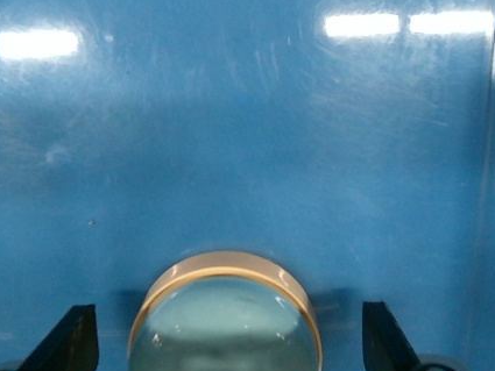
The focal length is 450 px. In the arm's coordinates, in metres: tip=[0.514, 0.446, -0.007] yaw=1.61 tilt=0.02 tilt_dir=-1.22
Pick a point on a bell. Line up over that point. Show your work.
Bell: at (225, 332)
Where the gripper would land: (229, 311)
Error right in the picture ≈ 0.001 m
Error up in the picture ≈ 0.011 m (as if seen from straight overhead; perspective puts the point's pixel below the landing spot)
Picture right, in the arm's axes = (cos(yaw), sin(yaw)) = (cos(1.61), sin(1.61)) = (-0.039, 0.999)
Picture up, in the arm's axes = (-sin(yaw), cos(yaw)) = (-0.999, -0.039)
Move = error right * picture right + error up * picture up = 0.001 * (-0.039, 0.999) + 0.011 * (-0.999, -0.039) = (-0.011, 0.001) m
Goal = tip + move = (0.514, 0.446) + (-0.011, 0.001) = (0.503, 0.447) m
Length of the move = sqrt((-0.011)^2 + 0.001^2) = 0.011 m
Already lined up (within 0.02 m)? 0.011 < 0.02, so yes
